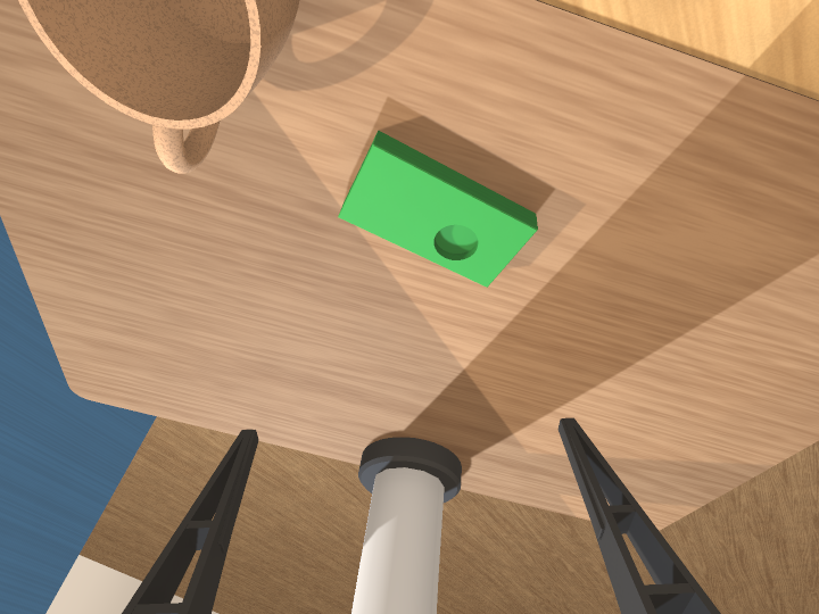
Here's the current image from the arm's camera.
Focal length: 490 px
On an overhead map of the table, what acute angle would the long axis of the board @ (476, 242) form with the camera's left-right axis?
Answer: approximately 27 deg
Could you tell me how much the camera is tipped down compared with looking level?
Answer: approximately 45 deg
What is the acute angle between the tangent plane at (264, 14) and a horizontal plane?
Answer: approximately 90 deg
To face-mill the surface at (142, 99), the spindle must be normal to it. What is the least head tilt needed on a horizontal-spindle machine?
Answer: approximately 0 deg
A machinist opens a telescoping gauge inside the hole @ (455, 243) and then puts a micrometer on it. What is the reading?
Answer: approximately 0.02 m
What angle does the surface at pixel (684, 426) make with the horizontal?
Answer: approximately 0 deg
